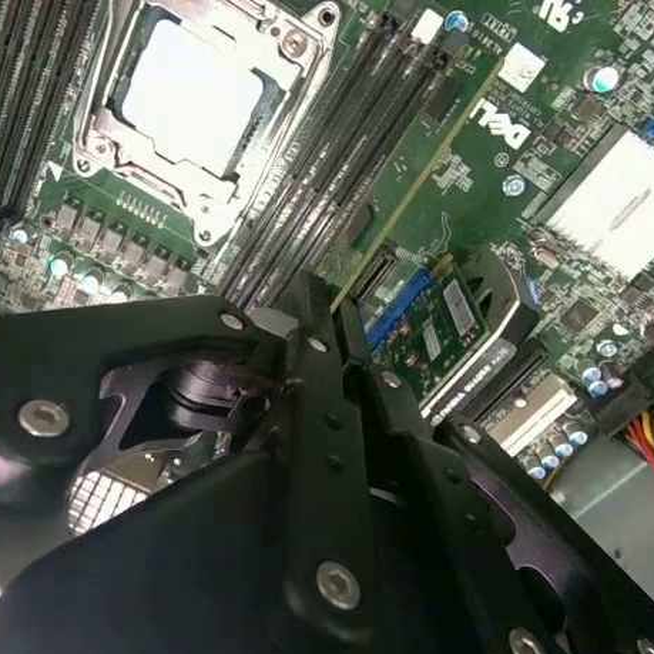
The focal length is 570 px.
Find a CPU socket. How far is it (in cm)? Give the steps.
Location: (204, 89)
Opposite edges: (109, 34), (291, 138)
Size in the image = sqrt((291 - 109)^2 + (138 - 34)^2) = 210 px
Real size: about 7.4 cm
Distance from the camera = focal length * real size / size in the image = 570 * 7.4 / 210 = 20.1 cm
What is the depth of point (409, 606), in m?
0.074
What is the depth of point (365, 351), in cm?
14.3
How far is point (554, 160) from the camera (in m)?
0.210
